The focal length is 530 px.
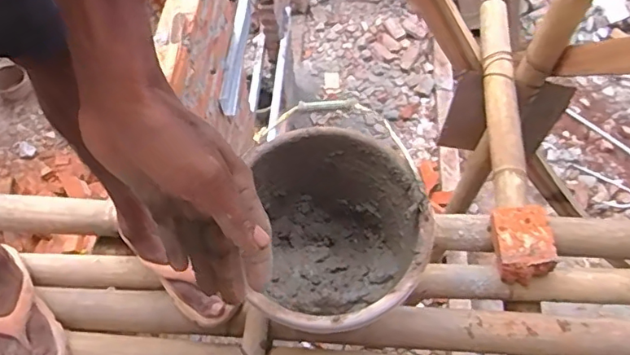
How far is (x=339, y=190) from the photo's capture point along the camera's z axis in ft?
2.659

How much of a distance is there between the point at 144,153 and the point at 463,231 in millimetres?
651

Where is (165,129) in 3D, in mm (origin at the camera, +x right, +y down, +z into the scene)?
(-81, -26, 286)

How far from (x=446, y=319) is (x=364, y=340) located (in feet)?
0.410

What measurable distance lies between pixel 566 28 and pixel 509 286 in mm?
475

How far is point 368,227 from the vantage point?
822 millimetres

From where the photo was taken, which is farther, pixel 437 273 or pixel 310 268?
pixel 437 273

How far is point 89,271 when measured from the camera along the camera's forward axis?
861 mm

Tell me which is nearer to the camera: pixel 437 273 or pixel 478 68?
pixel 437 273

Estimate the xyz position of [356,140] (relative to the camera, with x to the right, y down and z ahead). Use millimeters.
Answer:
(57, -51, 730)

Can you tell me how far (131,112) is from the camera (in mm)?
286

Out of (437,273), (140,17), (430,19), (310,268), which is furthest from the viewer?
(430,19)

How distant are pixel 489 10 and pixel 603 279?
62.1 cm

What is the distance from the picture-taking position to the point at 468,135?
1.291 m

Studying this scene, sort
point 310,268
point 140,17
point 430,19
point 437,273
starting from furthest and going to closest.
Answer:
point 430,19, point 437,273, point 310,268, point 140,17

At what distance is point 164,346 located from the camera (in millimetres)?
800

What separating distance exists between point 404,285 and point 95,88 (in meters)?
0.435

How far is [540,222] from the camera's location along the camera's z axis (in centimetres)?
79.0

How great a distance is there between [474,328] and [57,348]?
0.607m

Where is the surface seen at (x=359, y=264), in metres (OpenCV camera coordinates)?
(0.065, 0.127, 0.774)

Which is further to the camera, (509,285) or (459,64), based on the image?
(459,64)

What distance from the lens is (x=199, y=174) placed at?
0.290 metres

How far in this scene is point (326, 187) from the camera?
0.815m
